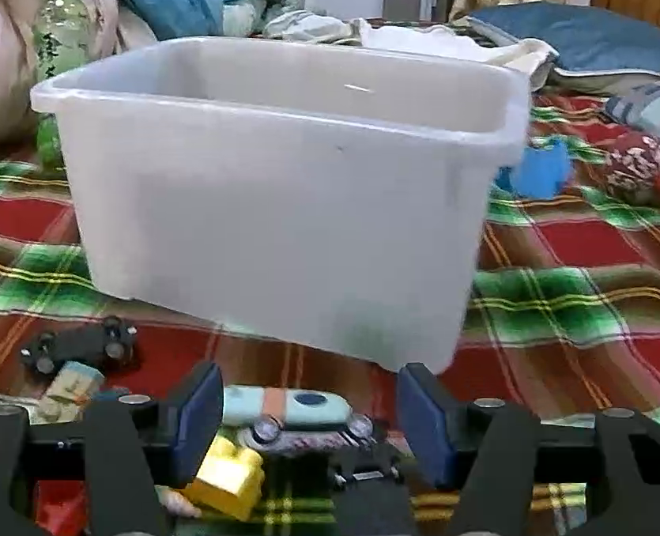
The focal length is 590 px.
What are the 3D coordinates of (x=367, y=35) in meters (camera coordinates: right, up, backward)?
(0.083, 0.496, -1.192)

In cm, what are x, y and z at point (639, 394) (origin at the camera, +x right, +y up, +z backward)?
(17.2, -7.2, -29.1)

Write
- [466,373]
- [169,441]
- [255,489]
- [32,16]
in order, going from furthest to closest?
[32,16] → [466,373] → [255,489] → [169,441]

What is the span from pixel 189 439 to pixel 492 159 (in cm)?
18.5

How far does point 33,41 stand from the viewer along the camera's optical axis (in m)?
0.53

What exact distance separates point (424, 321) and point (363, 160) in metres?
0.09

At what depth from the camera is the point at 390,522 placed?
0.21 meters

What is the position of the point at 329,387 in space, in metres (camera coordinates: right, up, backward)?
(0.000, -0.062, -0.303)

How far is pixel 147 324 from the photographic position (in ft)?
1.11

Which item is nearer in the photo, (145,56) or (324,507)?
(324,507)

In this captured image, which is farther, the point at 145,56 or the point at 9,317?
the point at 145,56

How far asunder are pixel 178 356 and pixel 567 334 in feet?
0.77

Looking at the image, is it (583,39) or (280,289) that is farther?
(583,39)

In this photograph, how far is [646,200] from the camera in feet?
1.78

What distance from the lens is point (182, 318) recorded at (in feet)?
1.14

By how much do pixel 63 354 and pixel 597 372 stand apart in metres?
0.29

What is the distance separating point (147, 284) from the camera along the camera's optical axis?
35.2 cm

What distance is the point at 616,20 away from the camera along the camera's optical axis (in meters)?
1.08

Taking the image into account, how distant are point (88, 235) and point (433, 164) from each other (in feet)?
0.73

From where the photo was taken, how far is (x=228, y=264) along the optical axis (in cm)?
32.0

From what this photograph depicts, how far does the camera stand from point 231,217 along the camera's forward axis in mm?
302

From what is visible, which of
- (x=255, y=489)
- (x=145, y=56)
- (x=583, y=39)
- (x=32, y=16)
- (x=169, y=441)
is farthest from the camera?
(x=583, y=39)

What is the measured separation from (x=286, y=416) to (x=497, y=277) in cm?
22.1
